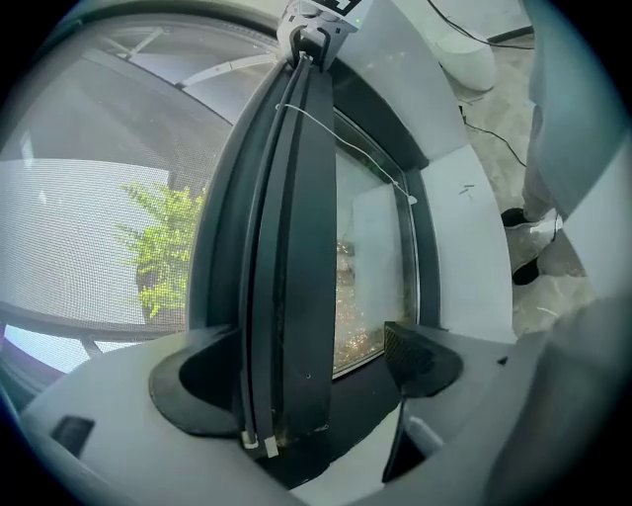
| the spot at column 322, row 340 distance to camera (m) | 0.138 |
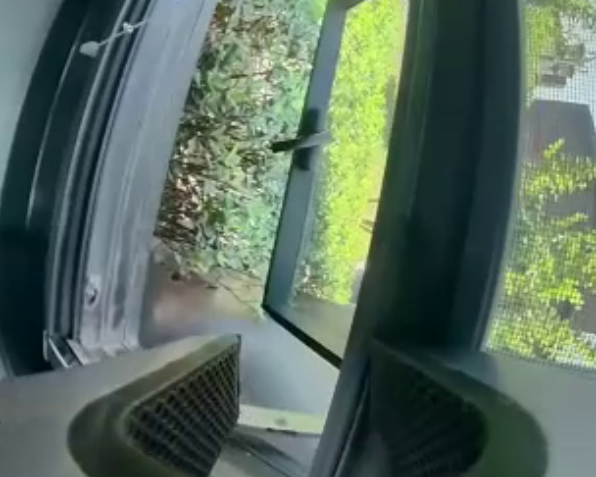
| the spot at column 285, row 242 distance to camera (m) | 0.543 |
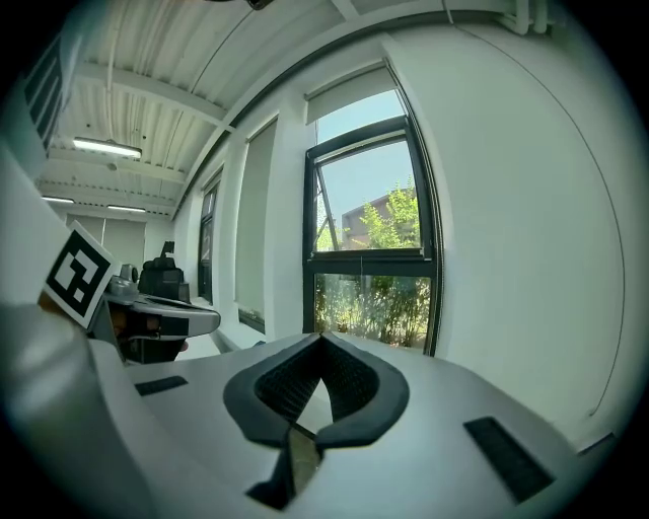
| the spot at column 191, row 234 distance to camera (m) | 2.388 |
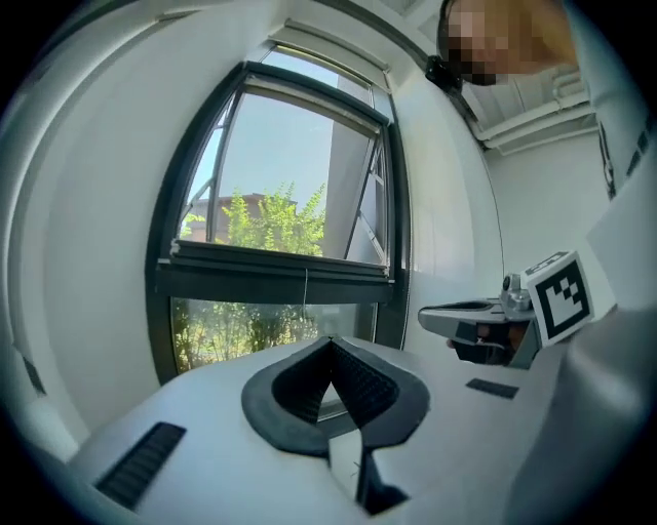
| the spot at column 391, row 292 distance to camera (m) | 0.566 |
